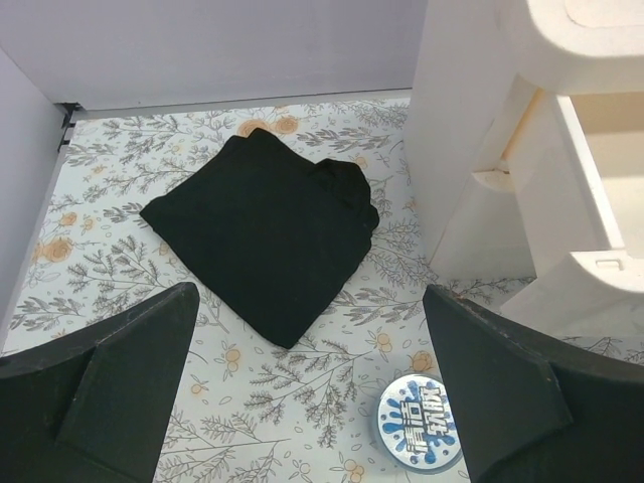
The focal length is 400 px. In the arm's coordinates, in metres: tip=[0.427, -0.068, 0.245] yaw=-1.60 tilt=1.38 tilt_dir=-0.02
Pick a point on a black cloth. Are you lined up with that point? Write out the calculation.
Black cloth: pixel (272, 226)
Where the gripper would land if lowered vertically: (325, 387)
Gap right in the picture ≈ -0.051 m
Gap up in the picture ≈ 0.151 m
Picture right, in the arm's axes = (cos(yaw), sin(yaw)) = (cos(-1.60), sin(-1.60)) = (-0.029, -1.000)
Picture up, in the arm's axes = (-sin(yaw), cos(yaw)) = (1.000, -0.029)
Move = gap right · picture right + gap up · picture up = -0.051 · (-0.029, -1.000) + 0.151 · (1.000, -0.029) = (0.152, 0.047) m
Goal = tip + move = (0.427, -0.068) + (0.152, 0.047) = (0.579, -0.021) m
Distance to move = √(0.152² + 0.047²) = 0.159 m
Lined up (within 0.02 m)? 0.159 ≥ 0.02, so no
